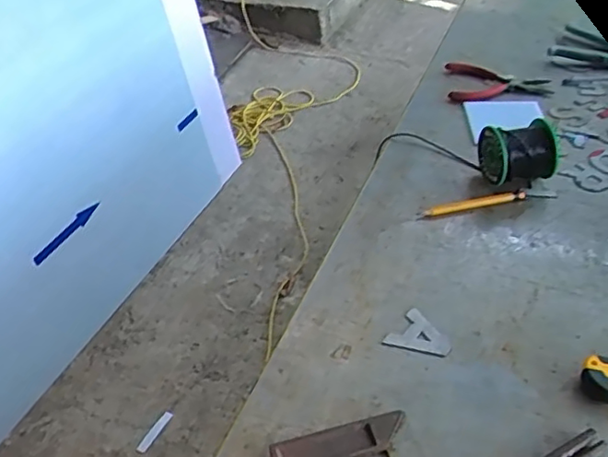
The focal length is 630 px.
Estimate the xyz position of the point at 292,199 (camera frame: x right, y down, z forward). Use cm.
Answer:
(-3.6, -9.1, 198.1)

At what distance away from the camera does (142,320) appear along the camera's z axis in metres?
1.598

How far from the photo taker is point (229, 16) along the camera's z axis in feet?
8.703

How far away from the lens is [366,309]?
0.609 meters

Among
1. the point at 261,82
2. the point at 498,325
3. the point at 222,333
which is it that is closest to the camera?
the point at 498,325

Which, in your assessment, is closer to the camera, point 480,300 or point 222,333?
point 480,300

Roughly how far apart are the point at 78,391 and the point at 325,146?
122.5 centimetres

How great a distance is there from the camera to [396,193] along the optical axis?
755 millimetres

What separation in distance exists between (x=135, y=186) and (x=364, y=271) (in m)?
1.173

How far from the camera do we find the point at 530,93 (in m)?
0.956

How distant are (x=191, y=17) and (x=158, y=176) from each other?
44.3cm

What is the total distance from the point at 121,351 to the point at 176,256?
13.47 inches

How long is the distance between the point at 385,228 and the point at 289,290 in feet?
3.276

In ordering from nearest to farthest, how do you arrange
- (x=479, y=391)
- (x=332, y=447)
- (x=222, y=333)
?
(x=332, y=447), (x=479, y=391), (x=222, y=333)

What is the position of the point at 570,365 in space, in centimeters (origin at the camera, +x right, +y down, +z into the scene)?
(23.5, 12.1, 55.6)

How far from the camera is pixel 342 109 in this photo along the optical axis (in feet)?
8.052

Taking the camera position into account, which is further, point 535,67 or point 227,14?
point 227,14

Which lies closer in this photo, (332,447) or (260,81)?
(332,447)

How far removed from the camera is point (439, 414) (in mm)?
521

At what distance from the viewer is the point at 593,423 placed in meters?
0.512

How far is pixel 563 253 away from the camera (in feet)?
2.206

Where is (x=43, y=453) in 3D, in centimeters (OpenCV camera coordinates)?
(-54.6, 47.3, 132.4)

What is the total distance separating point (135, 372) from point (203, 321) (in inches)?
8.33
